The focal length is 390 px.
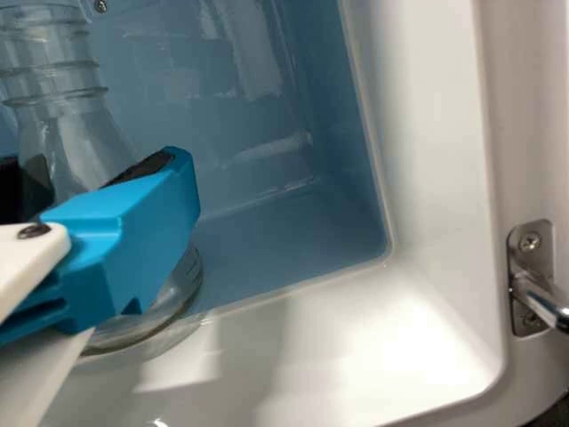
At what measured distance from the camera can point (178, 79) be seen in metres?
0.248

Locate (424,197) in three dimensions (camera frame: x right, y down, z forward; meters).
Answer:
(0.049, -0.006, 0.133)

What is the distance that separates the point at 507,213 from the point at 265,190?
0.570 feet

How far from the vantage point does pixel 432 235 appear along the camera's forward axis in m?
0.133

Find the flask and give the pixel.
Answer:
(62, 107)

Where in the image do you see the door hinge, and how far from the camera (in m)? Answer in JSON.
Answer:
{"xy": [533, 277], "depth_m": 0.097}

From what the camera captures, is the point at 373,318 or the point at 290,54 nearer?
the point at 373,318

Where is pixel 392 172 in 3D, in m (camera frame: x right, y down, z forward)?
(0.045, -0.017, 0.157)

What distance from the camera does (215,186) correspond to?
25.9 cm

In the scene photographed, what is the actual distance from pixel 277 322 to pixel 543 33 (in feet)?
0.398

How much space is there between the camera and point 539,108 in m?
0.080

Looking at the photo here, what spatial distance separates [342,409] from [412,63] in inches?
4.15

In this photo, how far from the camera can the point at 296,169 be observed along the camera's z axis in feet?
0.848

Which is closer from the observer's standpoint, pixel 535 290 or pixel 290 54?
pixel 535 290

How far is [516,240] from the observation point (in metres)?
0.096

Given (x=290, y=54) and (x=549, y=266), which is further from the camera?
(x=290, y=54)

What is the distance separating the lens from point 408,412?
0.365 ft

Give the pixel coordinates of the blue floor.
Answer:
[293, 241]

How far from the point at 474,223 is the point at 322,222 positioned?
0.103 meters

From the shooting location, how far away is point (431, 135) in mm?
116
